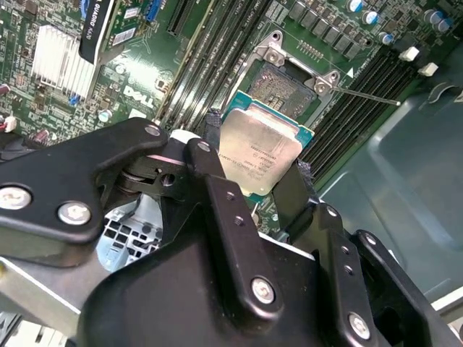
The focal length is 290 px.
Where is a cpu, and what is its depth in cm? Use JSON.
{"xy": [263, 141], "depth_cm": 14.2}
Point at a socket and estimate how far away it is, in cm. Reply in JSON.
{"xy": [286, 86], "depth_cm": 23.0}
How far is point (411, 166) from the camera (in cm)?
20.4
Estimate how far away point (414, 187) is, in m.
0.194
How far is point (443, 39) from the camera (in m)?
0.209
